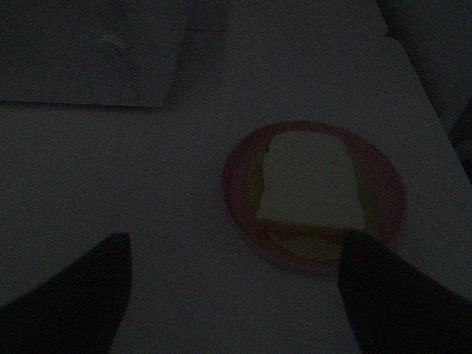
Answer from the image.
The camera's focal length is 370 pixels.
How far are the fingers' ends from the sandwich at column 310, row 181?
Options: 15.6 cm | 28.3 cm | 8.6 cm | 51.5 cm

28.3 cm

